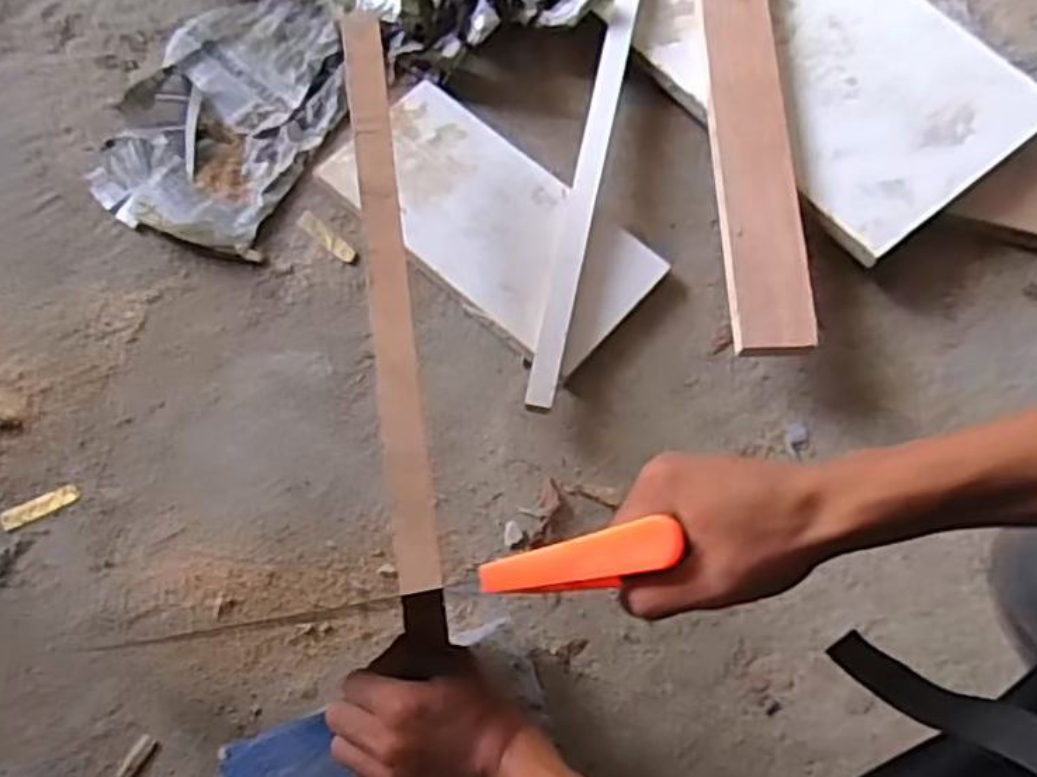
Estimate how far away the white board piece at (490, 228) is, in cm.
66.9
